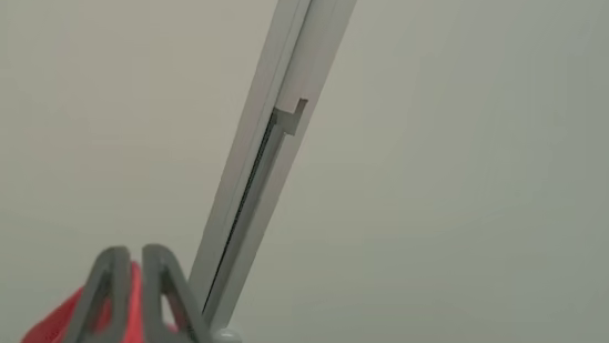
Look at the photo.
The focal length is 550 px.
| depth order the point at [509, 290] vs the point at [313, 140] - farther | The point at [509, 290] |
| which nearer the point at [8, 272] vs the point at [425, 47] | The point at [8, 272] |
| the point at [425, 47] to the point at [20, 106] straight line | 0.370 m |
